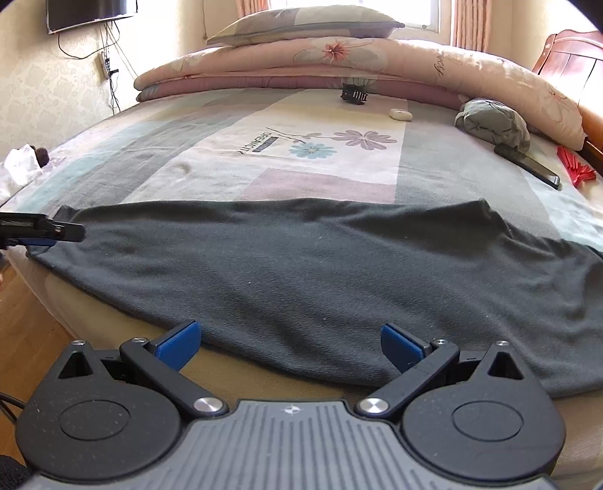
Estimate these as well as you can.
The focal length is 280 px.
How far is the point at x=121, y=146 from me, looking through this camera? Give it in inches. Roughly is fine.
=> 21 in.
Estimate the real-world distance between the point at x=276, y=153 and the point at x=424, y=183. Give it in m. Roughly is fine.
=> 0.22 m.
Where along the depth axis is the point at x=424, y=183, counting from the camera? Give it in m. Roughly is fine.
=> 0.32 m.
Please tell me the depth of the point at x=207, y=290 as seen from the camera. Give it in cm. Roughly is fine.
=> 20 cm.
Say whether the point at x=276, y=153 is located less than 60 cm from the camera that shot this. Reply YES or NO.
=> YES.
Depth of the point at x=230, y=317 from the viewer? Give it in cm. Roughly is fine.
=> 18 cm.
